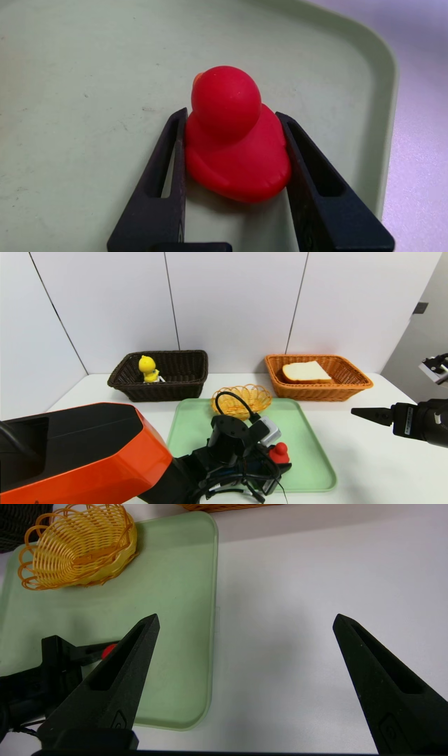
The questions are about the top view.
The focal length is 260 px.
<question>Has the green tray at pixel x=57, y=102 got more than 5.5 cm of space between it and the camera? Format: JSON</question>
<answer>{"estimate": true}</answer>
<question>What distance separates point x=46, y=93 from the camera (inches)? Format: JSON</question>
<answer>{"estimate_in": 4.9}</answer>
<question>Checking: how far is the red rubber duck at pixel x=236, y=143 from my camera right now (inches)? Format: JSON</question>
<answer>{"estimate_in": 4.1}</answer>
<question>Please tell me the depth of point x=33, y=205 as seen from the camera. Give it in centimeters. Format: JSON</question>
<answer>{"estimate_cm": 10.1}</answer>
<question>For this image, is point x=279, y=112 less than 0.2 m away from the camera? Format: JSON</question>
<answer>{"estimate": true}</answer>
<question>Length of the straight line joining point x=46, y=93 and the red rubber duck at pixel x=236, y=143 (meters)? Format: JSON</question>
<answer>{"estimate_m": 0.100}</answer>
